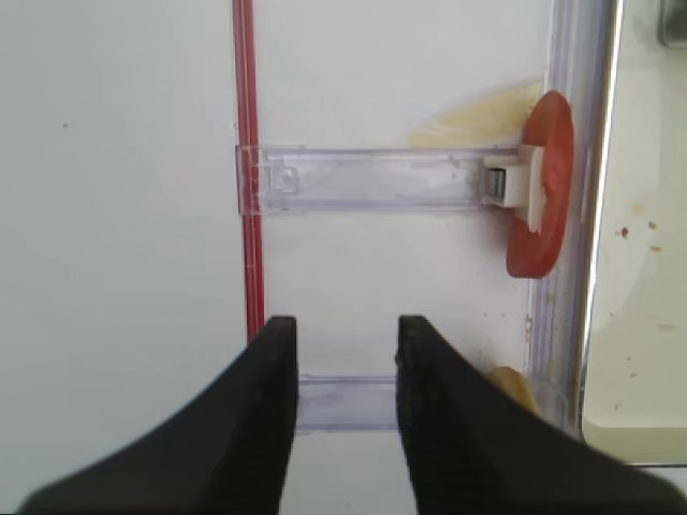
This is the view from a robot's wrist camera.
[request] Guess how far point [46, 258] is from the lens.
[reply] around 30.8 centimetres
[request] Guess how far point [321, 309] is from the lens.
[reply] around 31.2 centimetres
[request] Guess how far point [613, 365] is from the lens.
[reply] around 31.4 centimetres
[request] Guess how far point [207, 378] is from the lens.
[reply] around 32.2 centimetres
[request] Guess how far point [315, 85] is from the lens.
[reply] around 28.4 centimetres
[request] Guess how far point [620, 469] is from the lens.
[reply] around 6.1 centimetres
